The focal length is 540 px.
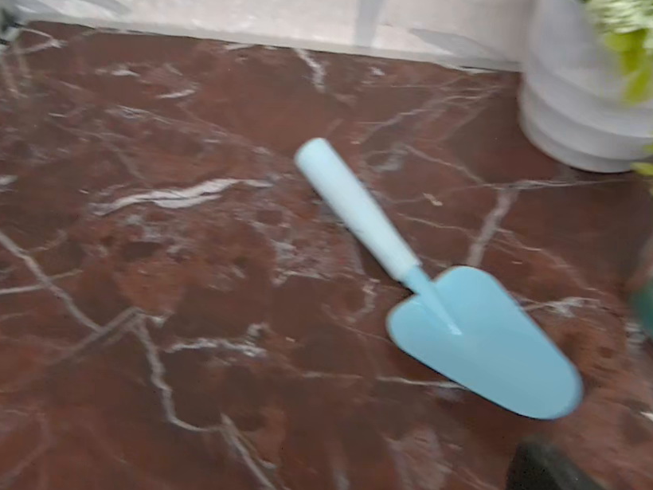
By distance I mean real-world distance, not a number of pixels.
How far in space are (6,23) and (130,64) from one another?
18.8cm

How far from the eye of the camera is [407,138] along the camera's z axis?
423 mm

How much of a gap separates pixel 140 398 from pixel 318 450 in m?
0.095

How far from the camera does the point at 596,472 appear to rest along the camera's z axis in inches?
11.62

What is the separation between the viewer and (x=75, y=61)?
45.0cm

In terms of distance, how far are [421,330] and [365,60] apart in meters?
0.257

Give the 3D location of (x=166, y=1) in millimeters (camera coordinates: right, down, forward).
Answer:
(-163, -231, 504)

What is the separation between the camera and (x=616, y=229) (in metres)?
0.386

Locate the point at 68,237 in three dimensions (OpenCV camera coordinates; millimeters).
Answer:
(-174, -5, 341)

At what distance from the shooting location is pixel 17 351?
0.293 m

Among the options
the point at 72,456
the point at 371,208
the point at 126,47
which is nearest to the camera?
the point at 72,456

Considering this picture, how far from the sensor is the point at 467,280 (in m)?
0.340

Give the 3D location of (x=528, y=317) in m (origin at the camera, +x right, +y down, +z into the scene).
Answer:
(0.113, 0.036, 0.341)

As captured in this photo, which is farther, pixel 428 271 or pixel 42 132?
pixel 42 132

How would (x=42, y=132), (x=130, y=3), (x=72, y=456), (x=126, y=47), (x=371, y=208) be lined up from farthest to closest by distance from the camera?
(x=130, y=3) → (x=126, y=47) → (x=42, y=132) → (x=371, y=208) → (x=72, y=456)

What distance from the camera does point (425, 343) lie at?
31.3 cm

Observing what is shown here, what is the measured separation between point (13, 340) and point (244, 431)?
0.142 meters

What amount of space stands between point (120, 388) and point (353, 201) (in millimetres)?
171

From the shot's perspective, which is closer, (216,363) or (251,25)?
(216,363)

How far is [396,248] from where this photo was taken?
0.339 meters

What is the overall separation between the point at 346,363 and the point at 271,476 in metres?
0.068

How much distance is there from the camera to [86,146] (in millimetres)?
390
